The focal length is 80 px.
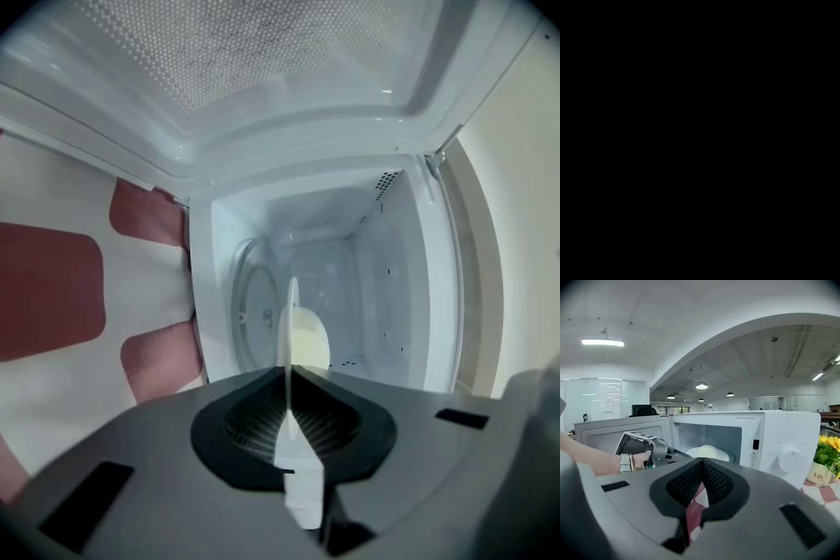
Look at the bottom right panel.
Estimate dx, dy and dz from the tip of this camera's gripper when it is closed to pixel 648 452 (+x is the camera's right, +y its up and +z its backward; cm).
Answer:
(-10.1, -1.2, -3.8)

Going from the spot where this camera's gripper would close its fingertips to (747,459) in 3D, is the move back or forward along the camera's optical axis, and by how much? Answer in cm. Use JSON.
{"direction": "forward", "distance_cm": 5.5}

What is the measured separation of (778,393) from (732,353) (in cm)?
330.5

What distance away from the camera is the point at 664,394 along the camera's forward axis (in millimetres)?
4691

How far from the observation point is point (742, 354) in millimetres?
2214

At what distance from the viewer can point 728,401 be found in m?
5.004

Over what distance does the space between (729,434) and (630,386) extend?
3544mm

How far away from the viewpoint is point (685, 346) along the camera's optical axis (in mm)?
1326

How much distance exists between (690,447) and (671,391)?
16.548ft

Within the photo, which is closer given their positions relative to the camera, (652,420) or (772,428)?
(772,428)

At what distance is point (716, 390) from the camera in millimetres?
5175

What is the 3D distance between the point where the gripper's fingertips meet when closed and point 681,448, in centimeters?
31.6

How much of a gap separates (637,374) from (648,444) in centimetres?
355.2

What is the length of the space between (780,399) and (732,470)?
18.615 feet

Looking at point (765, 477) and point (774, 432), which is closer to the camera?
point (765, 477)

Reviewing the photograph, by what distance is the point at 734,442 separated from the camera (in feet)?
1.400

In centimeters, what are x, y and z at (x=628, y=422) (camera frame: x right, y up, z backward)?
(-23.7, -1.0, -22.8)

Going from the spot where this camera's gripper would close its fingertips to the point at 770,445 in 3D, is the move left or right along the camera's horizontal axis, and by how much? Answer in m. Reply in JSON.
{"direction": "right", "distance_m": 0.116}

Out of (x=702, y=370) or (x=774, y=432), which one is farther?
(x=702, y=370)

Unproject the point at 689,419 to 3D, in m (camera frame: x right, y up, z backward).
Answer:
(-0.034, 0.001, -0.275)

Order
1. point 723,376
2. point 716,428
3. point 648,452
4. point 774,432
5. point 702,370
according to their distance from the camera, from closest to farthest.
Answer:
point 774,432
point 648,452
point 716,428
point 702,370
point 723,376

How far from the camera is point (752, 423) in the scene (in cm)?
15.2

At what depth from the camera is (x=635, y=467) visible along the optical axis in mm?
112

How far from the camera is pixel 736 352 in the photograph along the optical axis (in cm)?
216.6

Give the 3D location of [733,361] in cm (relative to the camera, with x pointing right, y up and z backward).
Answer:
(126.2, 226.7, -266.9)

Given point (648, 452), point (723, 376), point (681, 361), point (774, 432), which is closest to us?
point (774, 432)

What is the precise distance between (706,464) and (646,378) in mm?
3637
